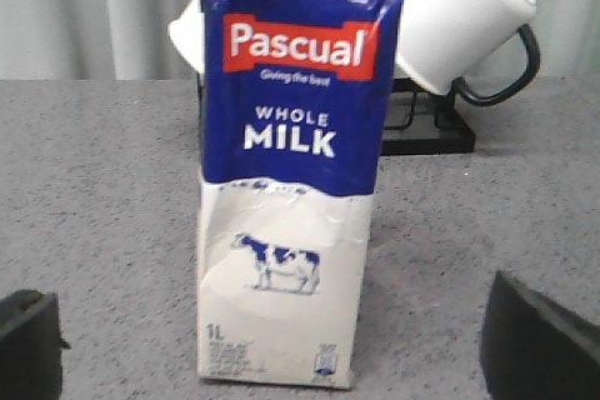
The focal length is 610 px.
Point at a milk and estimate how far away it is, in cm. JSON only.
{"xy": [299, 43], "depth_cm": 21.5}
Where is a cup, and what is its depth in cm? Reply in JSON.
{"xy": [468, 1], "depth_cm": 40.8}
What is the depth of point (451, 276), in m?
0.372
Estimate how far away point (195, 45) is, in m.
0.417
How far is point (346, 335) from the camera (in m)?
0.277
